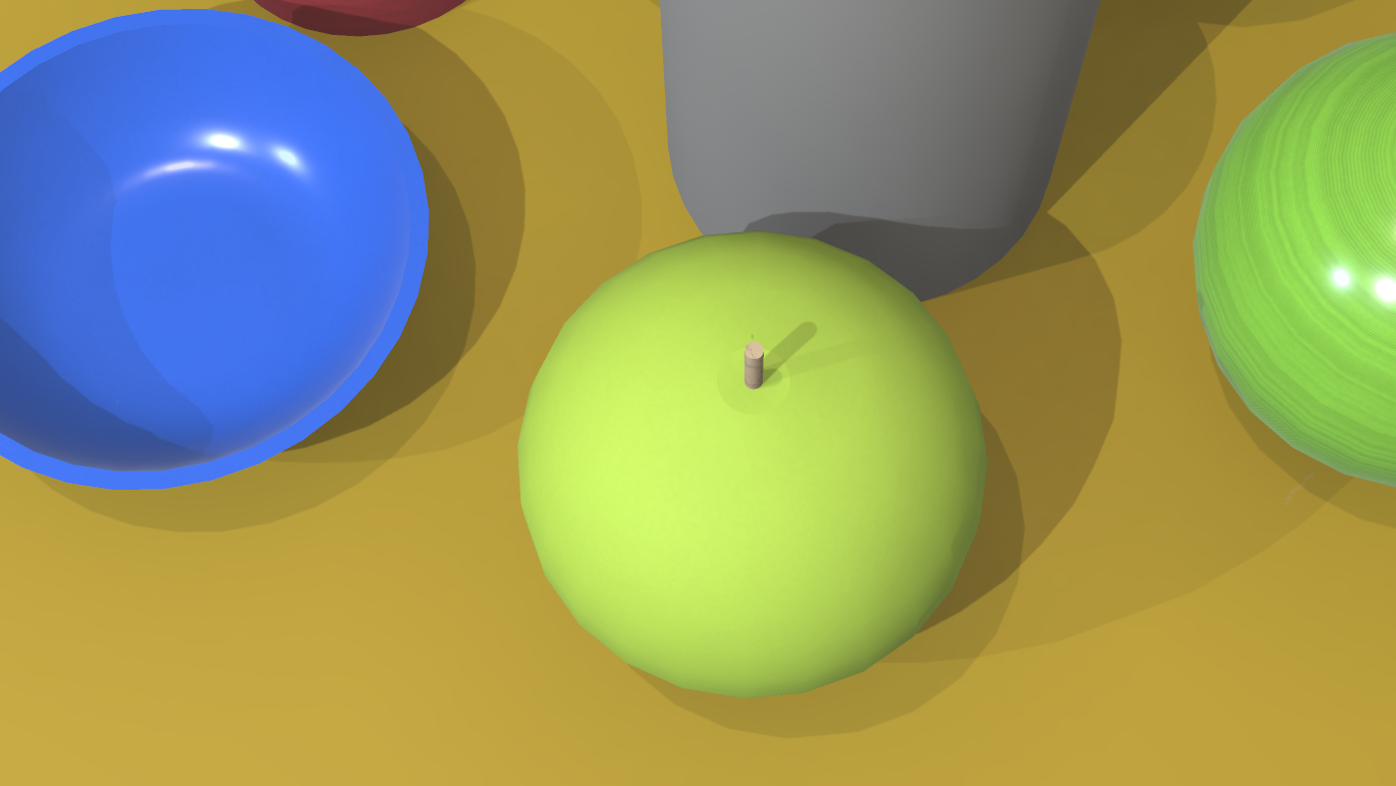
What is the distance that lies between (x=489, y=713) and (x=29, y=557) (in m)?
0.08

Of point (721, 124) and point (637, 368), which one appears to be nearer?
point (637, 368)

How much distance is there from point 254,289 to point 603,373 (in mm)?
91

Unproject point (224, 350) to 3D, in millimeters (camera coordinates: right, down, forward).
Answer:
(-78, -7, 361)

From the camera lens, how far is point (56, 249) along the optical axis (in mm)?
368

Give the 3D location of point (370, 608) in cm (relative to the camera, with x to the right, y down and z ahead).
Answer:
(-5.2, 3.4, 34.8)

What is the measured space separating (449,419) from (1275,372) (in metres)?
0.13

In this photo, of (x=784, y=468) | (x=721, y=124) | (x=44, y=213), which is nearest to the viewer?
(x=784, y=468)

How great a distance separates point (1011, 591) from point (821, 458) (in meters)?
0.07

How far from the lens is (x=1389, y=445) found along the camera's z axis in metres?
0.32

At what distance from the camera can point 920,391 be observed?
300 mm

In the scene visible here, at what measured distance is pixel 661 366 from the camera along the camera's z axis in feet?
0.97

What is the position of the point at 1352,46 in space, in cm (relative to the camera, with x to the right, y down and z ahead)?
(9.8, -5.2, 32.8)

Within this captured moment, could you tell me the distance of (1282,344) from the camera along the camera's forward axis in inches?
12.41

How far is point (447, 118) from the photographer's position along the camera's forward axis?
382 millimetres

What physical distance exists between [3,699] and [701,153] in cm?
13.9

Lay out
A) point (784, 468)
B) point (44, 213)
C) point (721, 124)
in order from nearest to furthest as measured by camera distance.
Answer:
point (784, 468) < point (721, 124) < point (44, 213)

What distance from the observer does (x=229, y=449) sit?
0.34 meters

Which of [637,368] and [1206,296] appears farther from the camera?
[1206,296]

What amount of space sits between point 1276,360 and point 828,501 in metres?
0.07

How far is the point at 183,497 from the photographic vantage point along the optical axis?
0.36 metres

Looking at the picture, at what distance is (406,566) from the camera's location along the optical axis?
0.35 metres

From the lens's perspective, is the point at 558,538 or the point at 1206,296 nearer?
the point at 558,538
